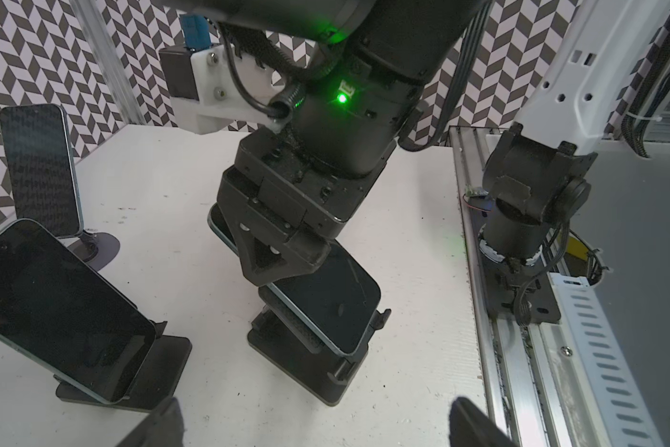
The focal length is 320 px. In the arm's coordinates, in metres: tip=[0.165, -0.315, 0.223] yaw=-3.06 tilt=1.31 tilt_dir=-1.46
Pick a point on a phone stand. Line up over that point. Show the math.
Phone stand: at (312, 377)
Where the gripper would land: below the image
Gap right in the image ~ -0.012 m
Gap up in the image ~ 0.104 m
Image right, in the arm's axes = (cos(yaw), sin(yaw)) = (cos(-3.06), sin(-3.06)) = (-0.997, -0.082)
Image up, in the arm's axes = (-sin(yaw), cos(yaw)) = (0.082, -0.997)
Move = gap right * image right + gap up * image up = -0.012 * (-0.997, -0.082) + 0.104 * (0.082, -0.997) = (0.020, -0.103) m
Target = tip + move = (0.165, -0.315) + (0.020, -0.103) = (0.185, -0.418) m
Distance to move = sqrt(0.020**2 + (-0.103)**2) = 0.105 m
Lined up before moving (within 0.02 m)? 0.105 >= 0.02, so no
